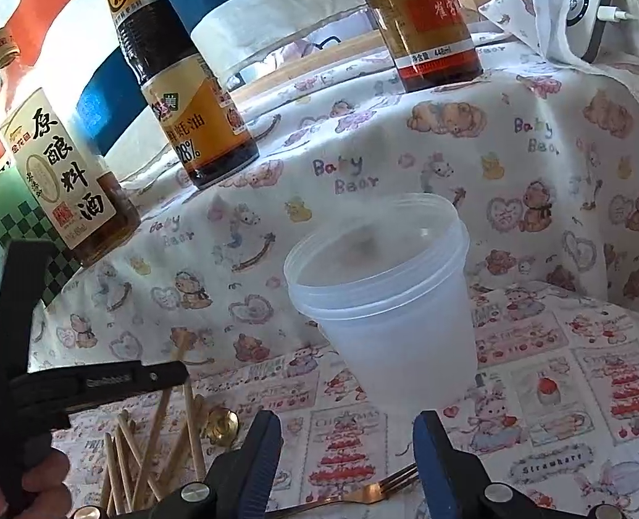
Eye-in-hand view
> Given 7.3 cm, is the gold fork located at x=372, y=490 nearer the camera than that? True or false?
false
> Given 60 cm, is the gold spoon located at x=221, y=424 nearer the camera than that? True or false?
true
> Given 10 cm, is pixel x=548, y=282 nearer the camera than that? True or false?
false
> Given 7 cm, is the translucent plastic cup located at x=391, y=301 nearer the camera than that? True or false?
false
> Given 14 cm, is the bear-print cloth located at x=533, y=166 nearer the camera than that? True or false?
false
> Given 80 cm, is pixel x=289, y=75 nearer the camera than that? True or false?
true
